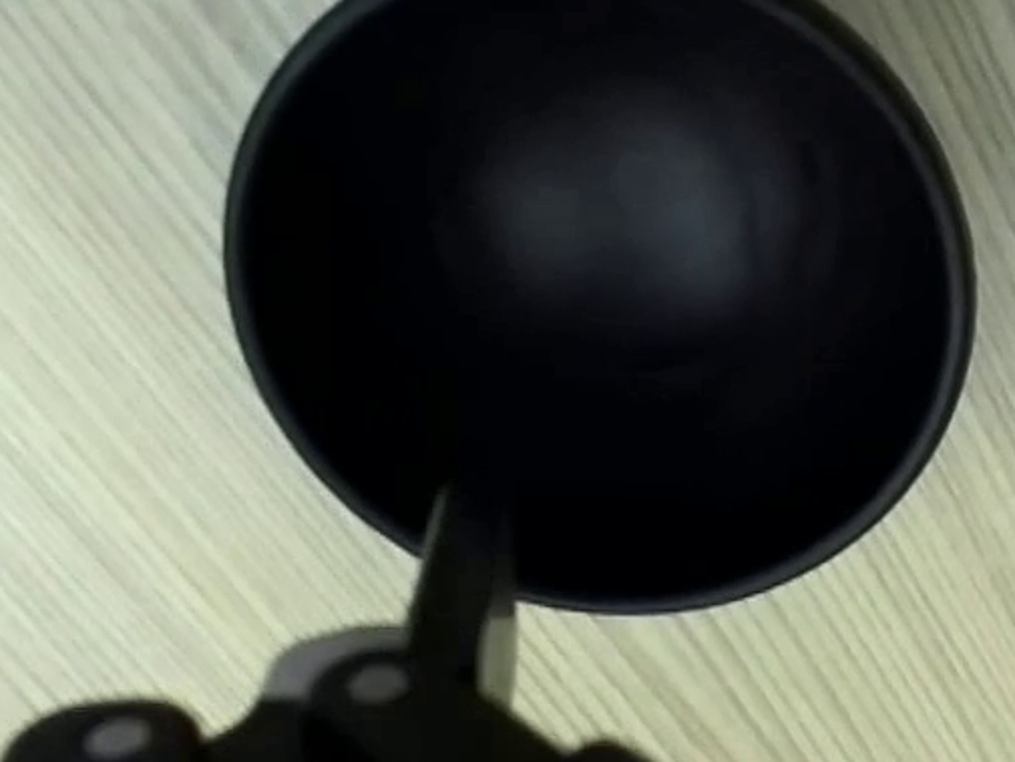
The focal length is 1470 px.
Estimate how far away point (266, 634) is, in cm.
35.9
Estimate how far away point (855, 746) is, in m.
0.349
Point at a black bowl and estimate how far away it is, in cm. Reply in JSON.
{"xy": [595, 228], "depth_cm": 27.9}
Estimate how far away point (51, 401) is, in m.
0.336
